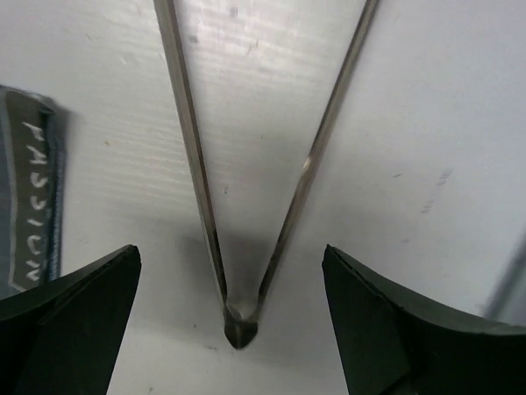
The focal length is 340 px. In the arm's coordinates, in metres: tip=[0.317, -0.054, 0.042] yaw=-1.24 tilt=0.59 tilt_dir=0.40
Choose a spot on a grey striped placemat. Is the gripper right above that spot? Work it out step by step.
Grey striped placemat: pixel (17, 220)
Where the gripper would land: (237, 225)
Error right in the image ≈ -0.116 m
Error up in the image ≈ 0.003 m
Image right, in the arm's axes = (cos(yaw), sin(yaw)) = (cos(-1.24), sin(-1.24)) = (0.325, -0.946)
Image up, in the arm's axes = (-sin(yaw), cos(yaw)) = (0.946, 0.325)
Move = error right * image right + error up * image up = -0.116 * (0.325, -0.946) + 0.003 * (0.946, 0.325) = (-0.035, 0.111) m
Goal = tip + move = (0.317, -0.054) + (-0.035, 0.111) = (0.282, 0.057) m
Distance to move = sqrt((-0.035)^2 + 0.111^2) = 0.116 m
Lined up (within 0.02 m)? 0.116 >= 0.02, so no
